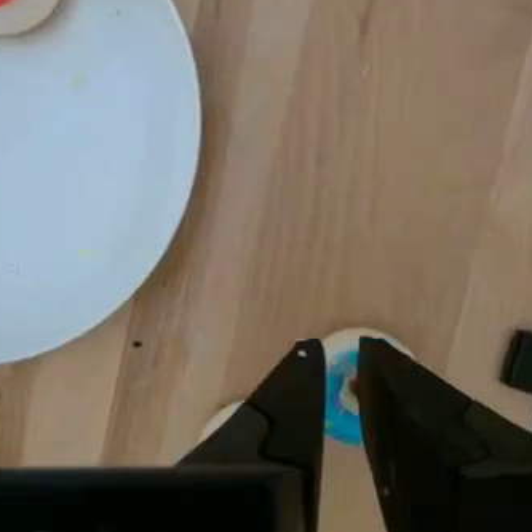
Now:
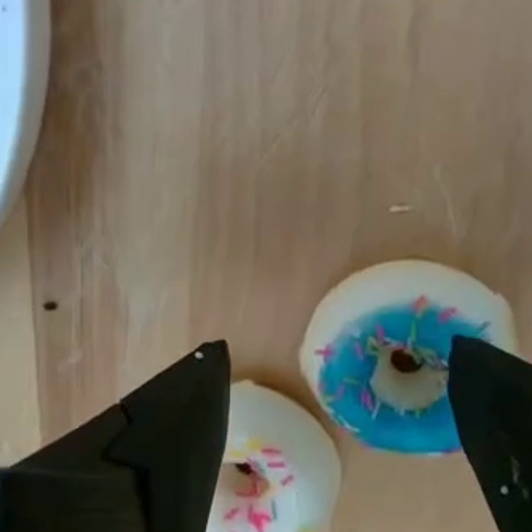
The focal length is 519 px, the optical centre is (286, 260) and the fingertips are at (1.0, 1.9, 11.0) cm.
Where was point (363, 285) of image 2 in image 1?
[340, 339]
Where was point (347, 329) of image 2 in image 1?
[331, 360]
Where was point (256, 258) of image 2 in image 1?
[275, 324]
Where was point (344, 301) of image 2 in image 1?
[330, 345]
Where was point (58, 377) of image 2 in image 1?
[129, 394]
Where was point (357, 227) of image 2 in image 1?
[335, 309]
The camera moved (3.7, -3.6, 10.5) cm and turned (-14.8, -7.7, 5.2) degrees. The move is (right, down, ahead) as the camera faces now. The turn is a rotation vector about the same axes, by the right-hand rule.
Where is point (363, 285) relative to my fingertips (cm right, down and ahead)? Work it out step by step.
In image 1: (340, 339)
Lens distortion: small
Without the rotation = (340, 339) rotated by (14.8, 7.7, -5.2) degrees = (413, 196)
Shift in y = 196 − 285 = -89 px
Pixels from centre = 196 − 260 = -64 px
Depth = (focal length × move down − pixels from centre × move ahead) ÷ shift = (519 × (-3.6) − (-64) × 10.5) ÷ (-89) = (-1868.4 − (-672)) ÷ (-89) = -1196.4 ÷ (-89) = 13.4 cm
Right of the camera = (x − centre x) × depth ÷ focal length = (363 − 286) × 13.4 ÷ 519 = 2.0 cm
Down from the camera = (y − centre y) × depth ÷ focal length = (285 − 260) × 13.4 ÷ 519 = 0.6 cm
Offset = (right, down, depth) − fingertips = (2.0, 0.6, 13.4) − (1.0, 1.9, 11.0) = (1.0, -1.3, 2.4) cm
If I closed now, would that point be between the fingertips? no
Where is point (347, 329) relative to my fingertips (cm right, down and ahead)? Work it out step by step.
In image 1: (331, 360)
Lens distortion: small
Without the rotation = (331, 360) rotated by (14.8, 7.7, -5.2) degrees = (405, 218)
Shift in y = 218 − 329 = -111 px
Pixels from centre = 218 − 260 = -42 px
Depth = (focal length × move down − pixels from centre × move ahead) ÷ shift = (519 × (-3.6) − (-42) × 10.5) ÷ (-111) = (-1868.4 − (-441)) ÷ (-111) = -1427.4 ÷ (-111) = 12.9 cm
Right of the camera = (x − centre x) × depth ÷ focal length = (347 − 286) × 12.9 ÷ 519 = 1.5 cm
Down from the camera = (y − centre y) × depth ÷ focal length = (329 − 260) × 12.9 ÷ 519 = 1.7 cm
Offset = (right, down, depth) − fingertips = (1.5, 1.7, 12.9) − (1.0, 1.9, 11.0) = (0.5, -0.2, 1.9) cm
If I closed now, would that point be between the fingertips? no
